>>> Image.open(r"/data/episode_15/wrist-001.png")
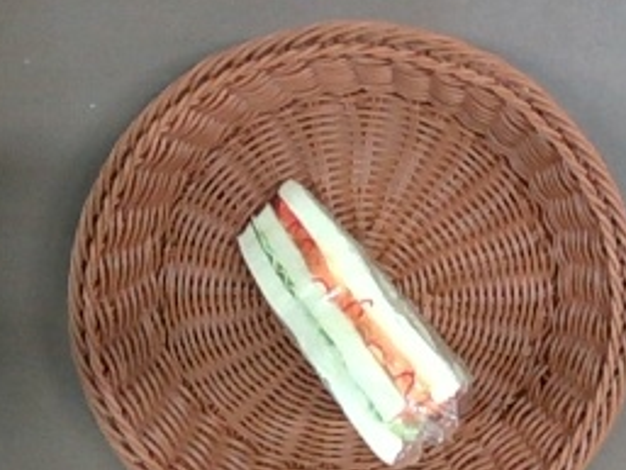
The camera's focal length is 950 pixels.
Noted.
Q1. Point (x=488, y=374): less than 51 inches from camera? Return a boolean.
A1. True

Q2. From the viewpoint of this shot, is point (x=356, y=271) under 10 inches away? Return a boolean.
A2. False

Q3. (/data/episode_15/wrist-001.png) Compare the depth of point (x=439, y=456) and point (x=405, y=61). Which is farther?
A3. Farther: point (x=439, y=456)

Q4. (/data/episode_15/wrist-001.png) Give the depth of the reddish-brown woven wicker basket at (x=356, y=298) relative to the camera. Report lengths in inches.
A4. That's 17.7 inches.

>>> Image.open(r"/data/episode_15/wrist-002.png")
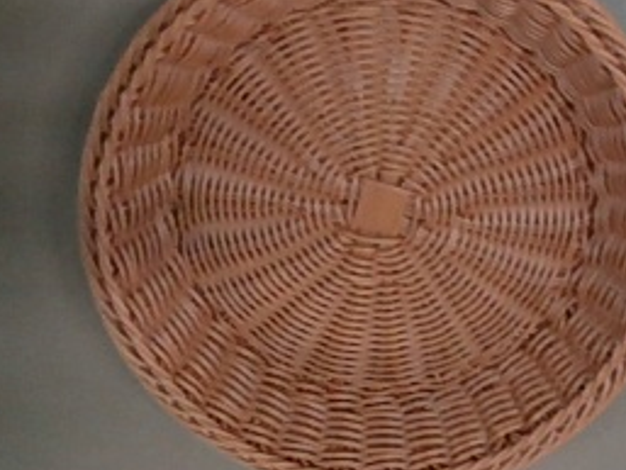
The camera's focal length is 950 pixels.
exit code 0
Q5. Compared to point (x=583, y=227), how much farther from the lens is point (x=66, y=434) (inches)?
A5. The gap is 3.0 inches.

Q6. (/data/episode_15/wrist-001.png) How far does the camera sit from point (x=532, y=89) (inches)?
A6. Approximately 18.0 inches.

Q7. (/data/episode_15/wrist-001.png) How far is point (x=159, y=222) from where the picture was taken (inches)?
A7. That's 20.5 inches.

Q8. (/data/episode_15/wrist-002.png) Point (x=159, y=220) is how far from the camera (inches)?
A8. Maybe 19.6 inches.

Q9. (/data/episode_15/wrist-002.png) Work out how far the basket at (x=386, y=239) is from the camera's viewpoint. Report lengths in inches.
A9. The camera is 19.7 inches from the basket at (x=386, y=239).

